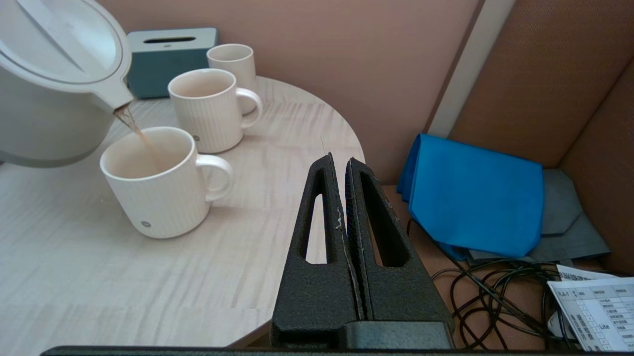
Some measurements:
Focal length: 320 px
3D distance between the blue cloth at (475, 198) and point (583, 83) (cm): 32
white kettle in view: yes
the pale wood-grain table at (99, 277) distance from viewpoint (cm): 33
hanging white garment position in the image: not in view
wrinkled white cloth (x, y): not in view
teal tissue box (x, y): (168, 54)
